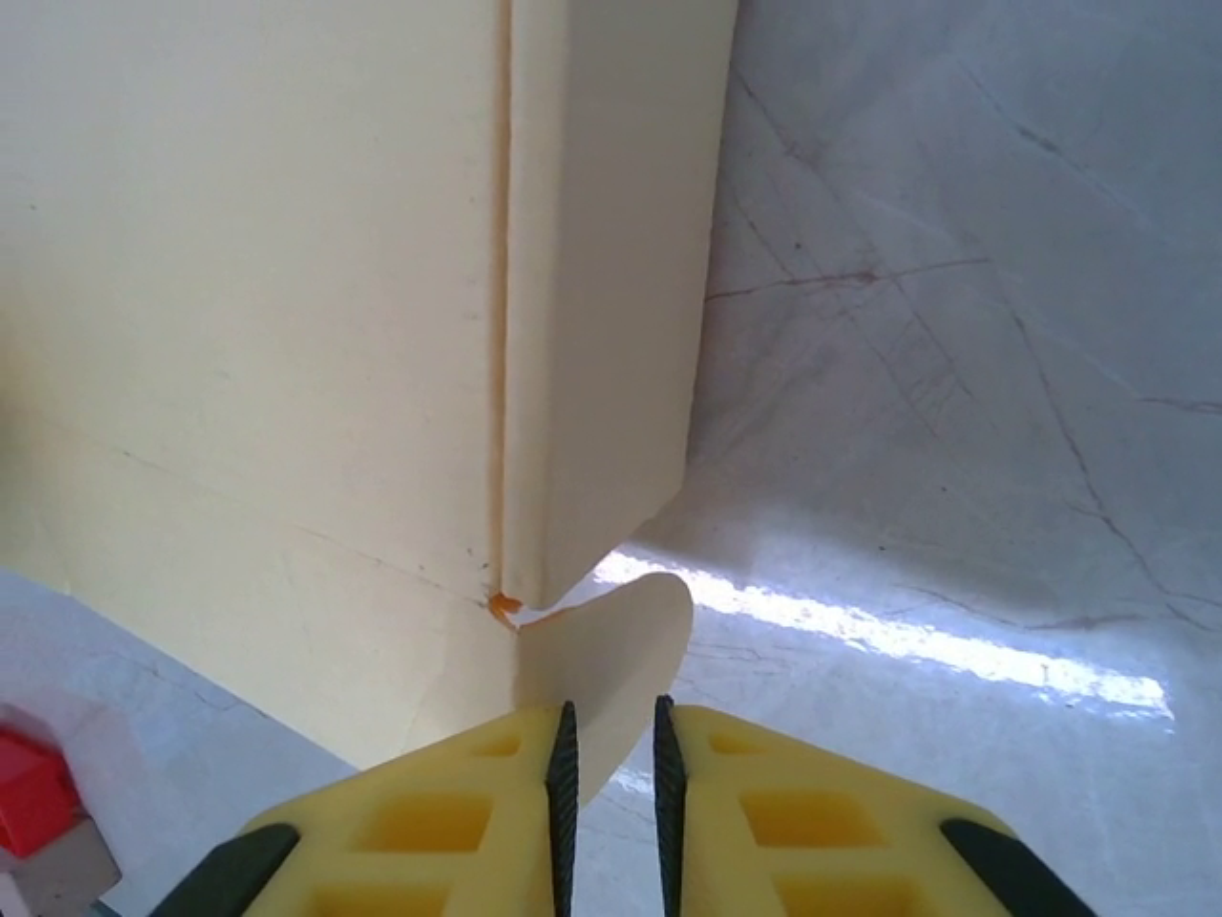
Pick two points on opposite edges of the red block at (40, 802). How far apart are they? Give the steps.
Actual span ≈ 3.8 cm
Edges: (40, 744), (40, 849)
Span in the image = 849 − 744 = 105 px
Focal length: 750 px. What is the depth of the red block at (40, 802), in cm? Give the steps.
Distance from the camera = focal length × actual span / span in the image = 750 × 3.8 / 105 = 27.1 cm
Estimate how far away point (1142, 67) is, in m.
0.078
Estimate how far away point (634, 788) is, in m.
0.148
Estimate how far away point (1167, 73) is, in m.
0.078
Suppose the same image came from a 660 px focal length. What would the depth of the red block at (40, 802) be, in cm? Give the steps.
Distance from the camera = focal length × actual span / span in the image = 660 × 3.8 / 105 = 23.9 cm
